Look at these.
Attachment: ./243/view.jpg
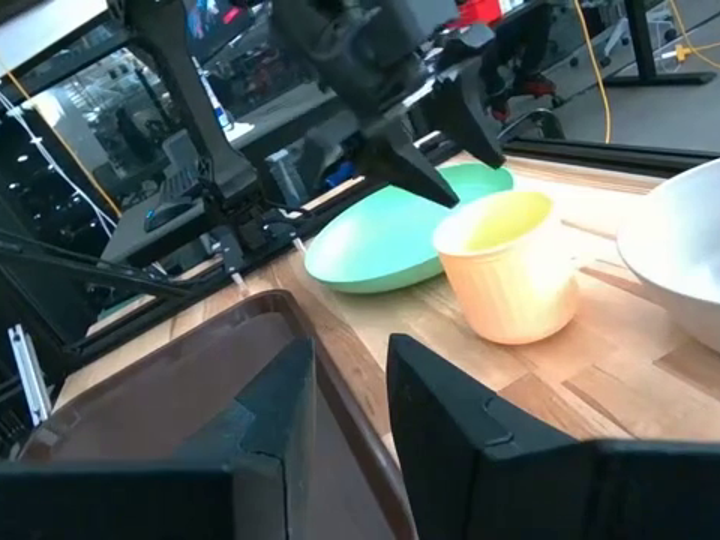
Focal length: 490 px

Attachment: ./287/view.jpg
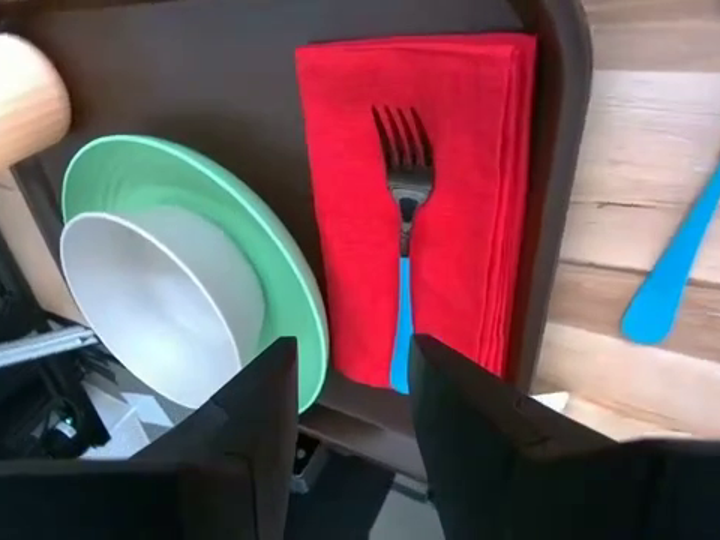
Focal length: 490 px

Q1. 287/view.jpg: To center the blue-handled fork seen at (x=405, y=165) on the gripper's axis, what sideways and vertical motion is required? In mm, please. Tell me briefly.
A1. Shift it 43 millimetres to the right and 19 millimetres up.

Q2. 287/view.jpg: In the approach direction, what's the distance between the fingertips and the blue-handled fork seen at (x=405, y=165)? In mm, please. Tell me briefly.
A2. 158 millimetres or so.

